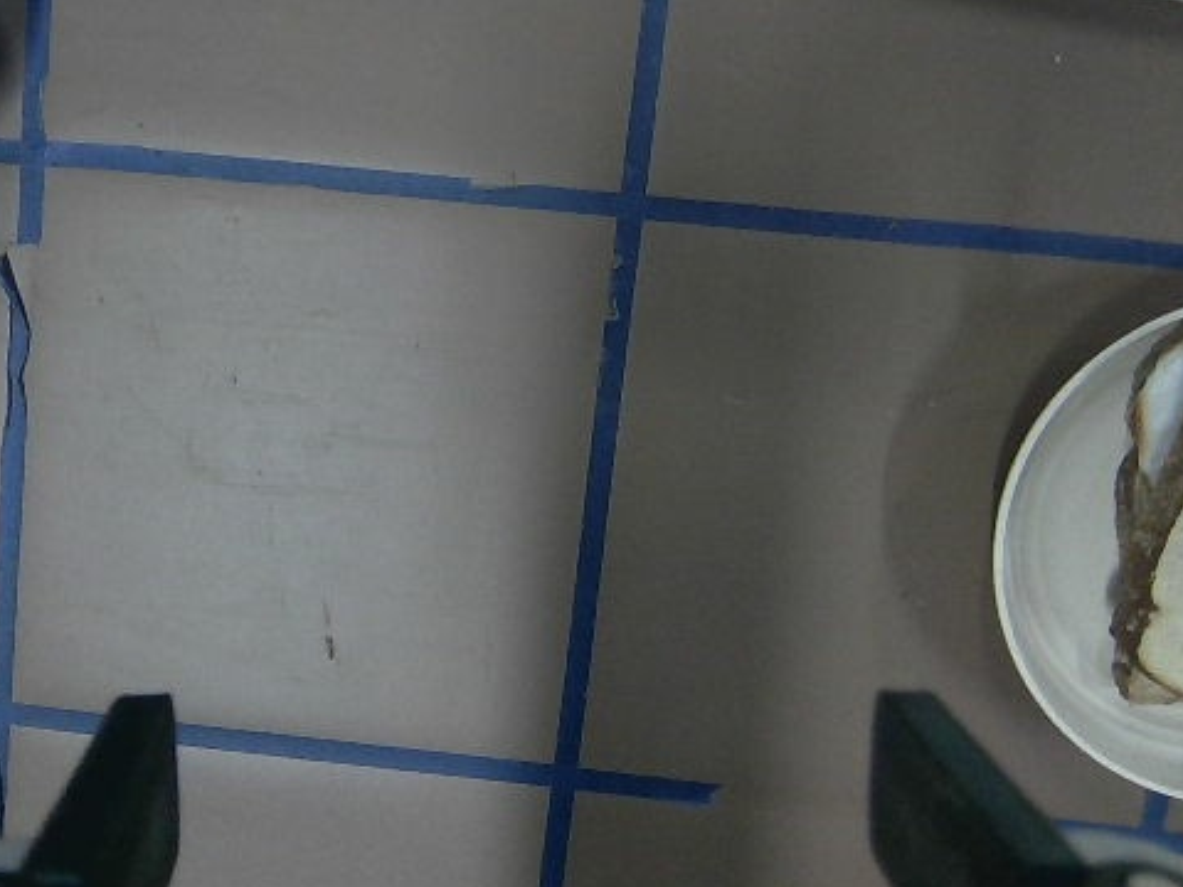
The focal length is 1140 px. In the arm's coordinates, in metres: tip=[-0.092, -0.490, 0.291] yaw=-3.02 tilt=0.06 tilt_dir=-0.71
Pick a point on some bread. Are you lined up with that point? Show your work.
Bread: pixel (1162, 486)
Where the gripper would land: (494, 403)
Offset right in the image ~ 0.245 m
Offset up in the image ~ -0.031 m
Image right, in the arm's axes = (cos(yaw), sin(yaw)) = (cos(-3.02), sin(-3.02)) = (-0.993, -0.121)
Image up, in the arm's axes = (-sin(yaw), cos(yaw)) = (0.121, -0.993)
Move = offset right * image right + offset up * image up = 0.245 * (-0.993, -0.121) + (-0.031) * (0.121, -0.993) = (-0.247, 0.001) m
Goal = tip + move = (-0.092, -0.490) + (-0.247, 0.001) = (-0.339, -0.489) m
Distance to move = sqrt((-0.247)**2 + 0.001**2) = 0.247 m
Lined up (within 0.02 m)? 0.247 >= 0.02, so no
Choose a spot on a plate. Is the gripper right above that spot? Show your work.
Plate: pixel (1056, 553)
Where the gripper would land: (494, 403)
Offset right in the image ~ 0.220 m
Offset up in the image ~ -0.062 m
Image right, in the arm's axes = (cos(yaw), sin(yaw)) = (cos(-3.02), sin(-3.02)) = (-0.993, -0.121)
Image up, in the arm's axes = (-sin(yaw), cos(yaw)) = (0.121, -0.993)
Move = offset right * image right + offset up * image up = 0.220 * (-0.993, -0.121) + (-0.062) * (0.121, -0.993) = (-0.226, 0.035) m
Goal = tip + move = (-0.092, -0.490) + (-0.226, 0.035) = (-0.318, -0.455) m
Distance to move = sqrt((-0.226)**2 + 0.035**2) = 0.229 m
Lined up (within 0.02 m)? 0.229 >= 0.02, so no
